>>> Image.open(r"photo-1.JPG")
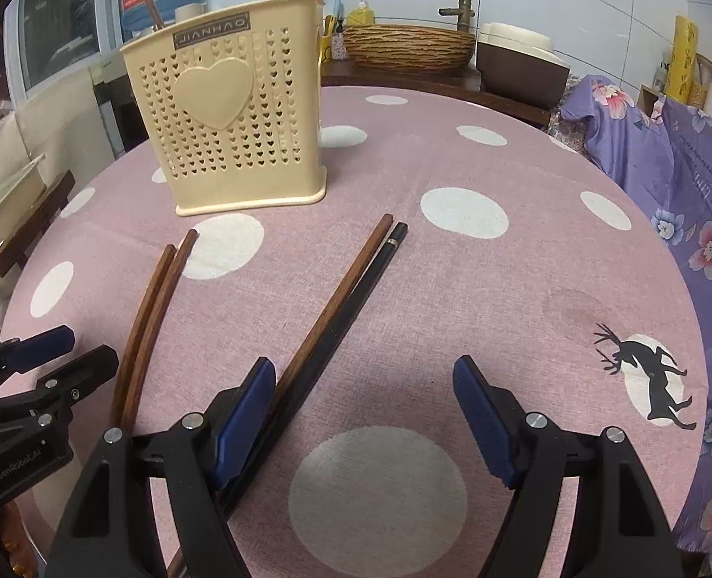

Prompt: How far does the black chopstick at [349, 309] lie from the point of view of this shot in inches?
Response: 6.2 in

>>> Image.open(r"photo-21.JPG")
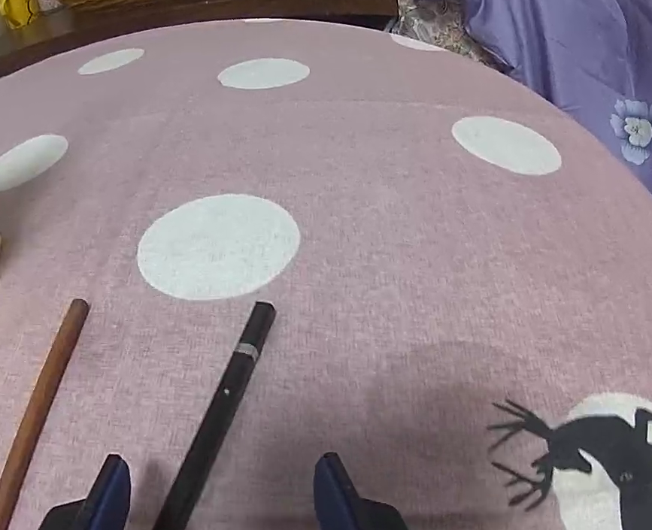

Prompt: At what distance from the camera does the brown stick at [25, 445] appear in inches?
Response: 4.8 in

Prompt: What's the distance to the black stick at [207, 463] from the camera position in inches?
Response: 5.0 in

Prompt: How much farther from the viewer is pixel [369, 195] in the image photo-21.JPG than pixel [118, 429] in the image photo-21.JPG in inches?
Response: 3.5 in

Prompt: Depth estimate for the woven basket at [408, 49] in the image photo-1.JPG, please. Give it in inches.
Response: 21.8 in

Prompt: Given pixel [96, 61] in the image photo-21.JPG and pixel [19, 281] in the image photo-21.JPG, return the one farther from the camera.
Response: pixel [96, 61] in the image photo-21.JPG

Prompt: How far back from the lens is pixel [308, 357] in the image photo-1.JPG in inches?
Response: 5.5 in

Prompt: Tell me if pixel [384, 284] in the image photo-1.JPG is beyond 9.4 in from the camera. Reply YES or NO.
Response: NO

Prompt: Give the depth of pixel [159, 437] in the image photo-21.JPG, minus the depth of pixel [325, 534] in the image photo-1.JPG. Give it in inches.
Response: 1.8 in

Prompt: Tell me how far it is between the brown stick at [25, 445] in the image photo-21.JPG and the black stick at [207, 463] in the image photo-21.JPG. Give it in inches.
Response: 2.6 in

